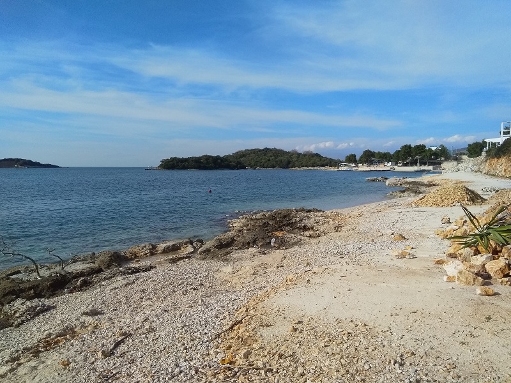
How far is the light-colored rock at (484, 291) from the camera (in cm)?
662.9
